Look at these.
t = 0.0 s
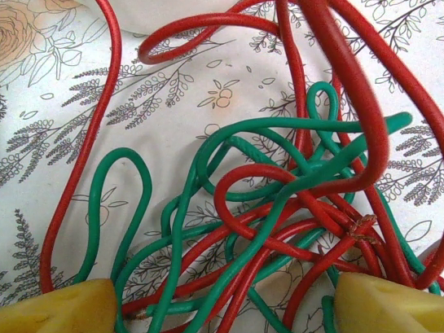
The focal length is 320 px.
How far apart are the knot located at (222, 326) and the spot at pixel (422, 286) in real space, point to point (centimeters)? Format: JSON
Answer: {"answer_cm": 5.5}
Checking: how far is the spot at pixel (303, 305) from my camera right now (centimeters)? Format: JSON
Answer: {"answer_cm": 9.7}
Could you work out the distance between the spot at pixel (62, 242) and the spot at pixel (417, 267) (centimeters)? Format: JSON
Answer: {"answer_cm": 11.4}
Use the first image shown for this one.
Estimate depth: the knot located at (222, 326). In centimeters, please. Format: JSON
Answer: {"answer_cm": 8.9}
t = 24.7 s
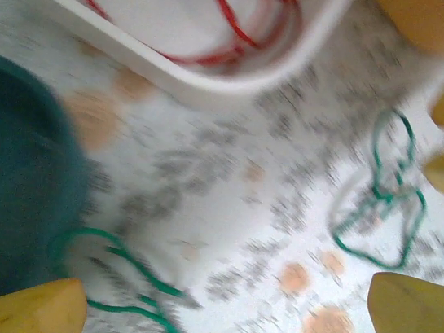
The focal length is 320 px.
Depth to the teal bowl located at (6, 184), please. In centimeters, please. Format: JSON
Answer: {"answer_cm": 18.3}
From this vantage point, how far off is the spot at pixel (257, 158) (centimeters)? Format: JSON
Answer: {"answer_cm": 20.5}
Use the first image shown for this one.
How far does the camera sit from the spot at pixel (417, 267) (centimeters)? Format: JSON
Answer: {"answer_cm": 9.2}
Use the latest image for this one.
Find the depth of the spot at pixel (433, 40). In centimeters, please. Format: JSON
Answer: {"answer_cm": 21.4}
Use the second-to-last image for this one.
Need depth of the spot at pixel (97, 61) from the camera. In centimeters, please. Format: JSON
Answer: {"answer_cm": 13.6}
